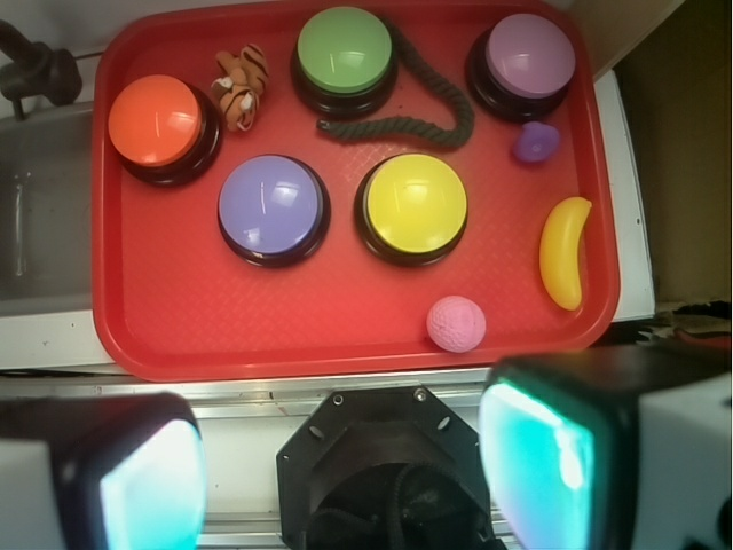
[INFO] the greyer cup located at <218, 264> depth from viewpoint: No greyer cup in view.
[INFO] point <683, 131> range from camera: 271 mm.
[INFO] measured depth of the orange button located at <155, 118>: 279 mm.
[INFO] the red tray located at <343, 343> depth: 294 mm.
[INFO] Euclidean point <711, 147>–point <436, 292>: 234 mm.
